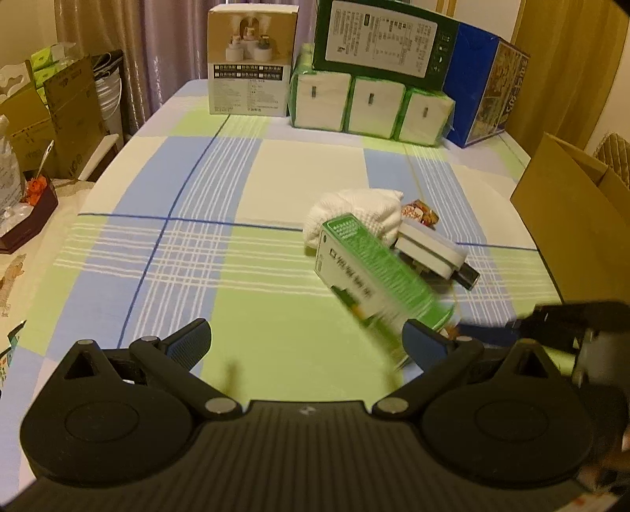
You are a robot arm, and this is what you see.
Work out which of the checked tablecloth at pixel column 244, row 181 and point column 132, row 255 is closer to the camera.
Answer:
Point column 132, row 255.
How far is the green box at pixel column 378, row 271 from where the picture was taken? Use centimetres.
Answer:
20.0 cm.
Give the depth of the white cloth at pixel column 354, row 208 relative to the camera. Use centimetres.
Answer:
24.9 cm.
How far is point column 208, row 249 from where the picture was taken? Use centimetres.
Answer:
26.2 cm.
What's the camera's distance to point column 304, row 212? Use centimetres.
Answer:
30.7 cm.
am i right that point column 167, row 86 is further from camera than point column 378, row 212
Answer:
Yes.
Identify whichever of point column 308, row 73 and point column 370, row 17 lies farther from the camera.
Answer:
Point column 308, row 73.
